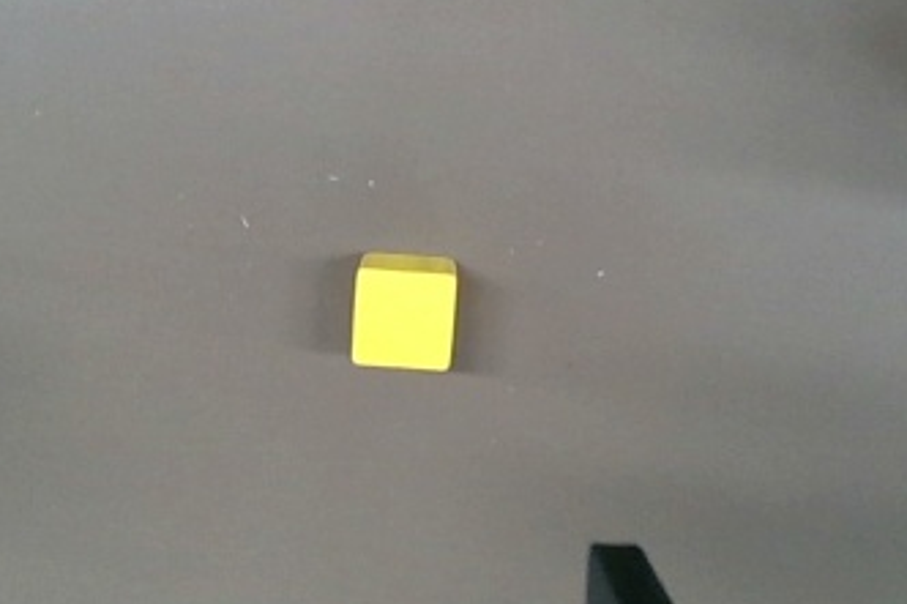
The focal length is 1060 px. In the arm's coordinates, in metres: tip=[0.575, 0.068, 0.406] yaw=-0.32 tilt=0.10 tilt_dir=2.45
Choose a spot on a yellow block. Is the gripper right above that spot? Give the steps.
Yellow block: pixel (408, 291)
Where the gripper would land: (402, 236)
Offset right in the image ≈ 0.005 m
Offset up in the image ≈ -0.021 m
Image right, in the arm's axes = (cos(yaw), sin(yaw)) = (cos(-0.32), sin(-0.32)) = (0.949, -0.315)
Image up, in the arm's axes = (-sin(yaw), cos(yaw)) = (0.315, 0.949)
Move = offset right × image right + offset up × image up = 0.005 × (0.949, -0.315) + (-0.021) × (0.315, 0.949) = (-0.002, -0.022) m
Goal = tip + move = (0.575, 0.068) + (-0.002, -0.022) = (0.573, 0.046) m
Distance to move = √((-0.002)² + (-0.022)²) = 0.022 m
Lined up (within 0.02 m)? 0.022 ≥ 0.02, so no
